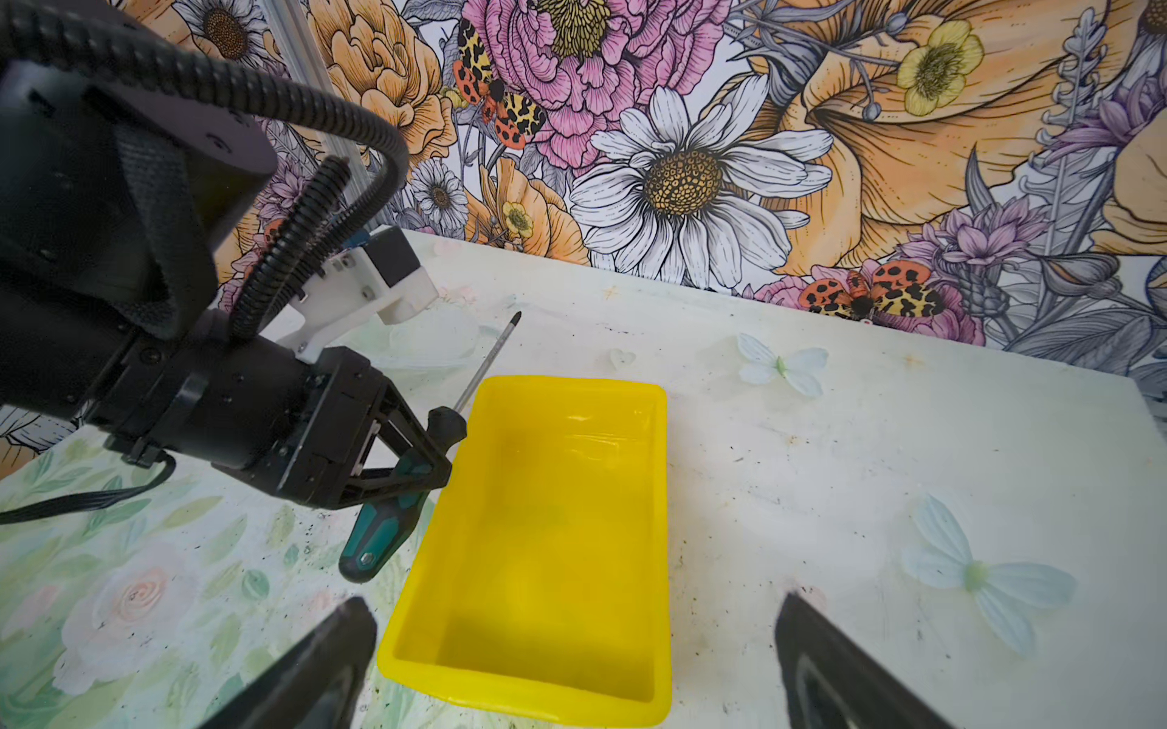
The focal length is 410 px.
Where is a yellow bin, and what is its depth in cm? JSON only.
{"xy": [529, 626], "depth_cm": 32.5}
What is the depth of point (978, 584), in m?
0.321
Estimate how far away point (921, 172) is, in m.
0.428
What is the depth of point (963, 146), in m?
0.402
